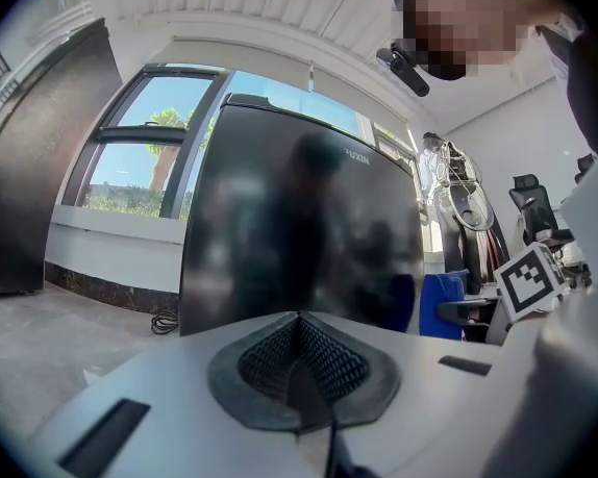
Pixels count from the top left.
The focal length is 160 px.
By my estimate, pixel (375, 122) is 159.2 centimetres from the camera.
Pixel (367, 250) sits 20.9 centimetres from the camera.
Going straight from pixel (298, 199) to pixel (367, 250) covers 11.8 centimetres.
